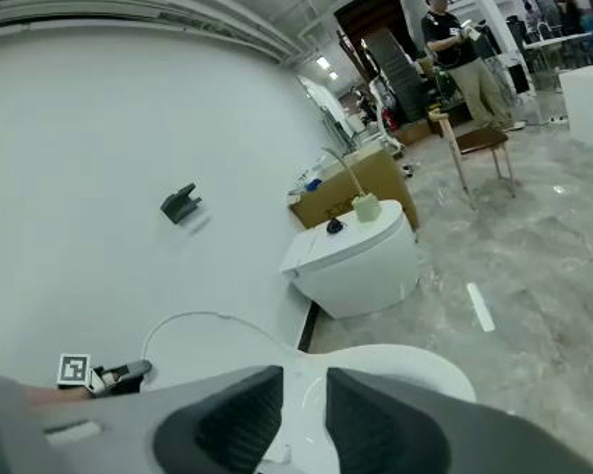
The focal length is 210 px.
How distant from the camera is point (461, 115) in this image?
8.868 ft

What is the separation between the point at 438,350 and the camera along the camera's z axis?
2.323 ft

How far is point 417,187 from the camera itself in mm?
2017

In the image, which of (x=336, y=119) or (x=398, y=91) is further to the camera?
(x=336, y=119)

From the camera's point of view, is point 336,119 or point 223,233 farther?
point 336,119

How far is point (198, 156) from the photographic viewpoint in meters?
1.16

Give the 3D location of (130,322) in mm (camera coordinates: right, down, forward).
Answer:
(-577, 278, 582)

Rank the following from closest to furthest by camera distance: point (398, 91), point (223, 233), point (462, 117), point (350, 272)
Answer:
point (350, 272), point (223, 233), point (462, 117), point (398, 91)

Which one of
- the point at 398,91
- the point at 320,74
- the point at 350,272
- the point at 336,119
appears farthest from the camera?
the point at 320,74

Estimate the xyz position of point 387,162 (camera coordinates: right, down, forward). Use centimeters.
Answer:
(60.3, -51.5, 133.4)

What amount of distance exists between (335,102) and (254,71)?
3364mm

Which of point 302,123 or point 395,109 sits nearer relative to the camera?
point 302,123

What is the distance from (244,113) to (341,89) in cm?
444.8

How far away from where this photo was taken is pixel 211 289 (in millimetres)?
894

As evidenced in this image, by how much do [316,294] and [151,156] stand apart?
1122 mm

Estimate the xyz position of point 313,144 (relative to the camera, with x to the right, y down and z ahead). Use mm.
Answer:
(233, -1347, 2960)

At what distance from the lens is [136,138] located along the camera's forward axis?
872 millimetres

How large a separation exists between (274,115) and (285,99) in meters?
0.89

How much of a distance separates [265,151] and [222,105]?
1.735 ft

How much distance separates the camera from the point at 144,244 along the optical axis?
0.74 metres

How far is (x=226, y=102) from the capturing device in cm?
164.1

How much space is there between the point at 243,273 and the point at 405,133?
3.83 m

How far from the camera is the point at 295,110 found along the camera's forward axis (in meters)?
3.05
